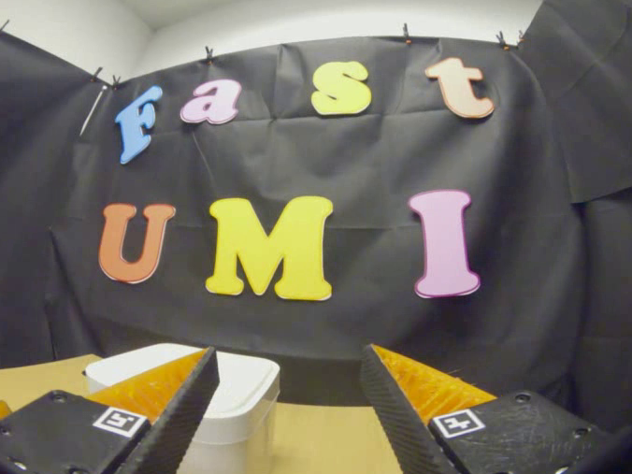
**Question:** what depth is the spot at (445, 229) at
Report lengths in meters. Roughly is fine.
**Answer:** 0.70 metres

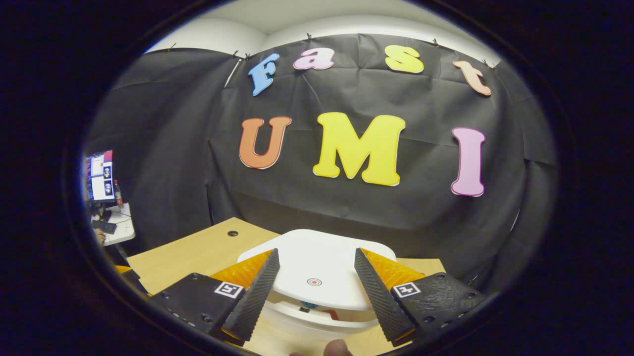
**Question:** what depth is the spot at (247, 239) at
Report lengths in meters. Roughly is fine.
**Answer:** 0.62 metres

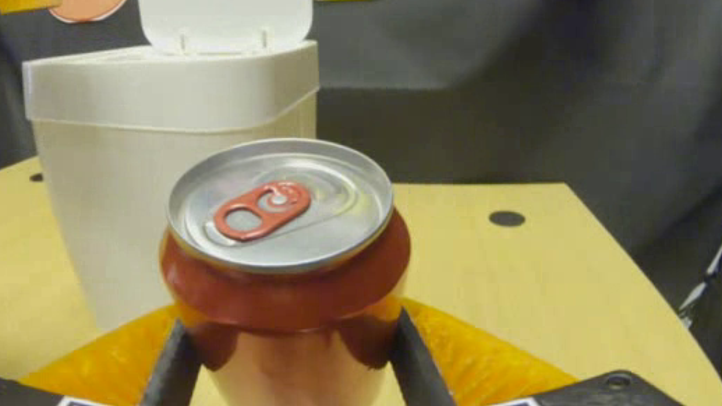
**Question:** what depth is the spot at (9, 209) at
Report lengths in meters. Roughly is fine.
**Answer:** 0.56 metres

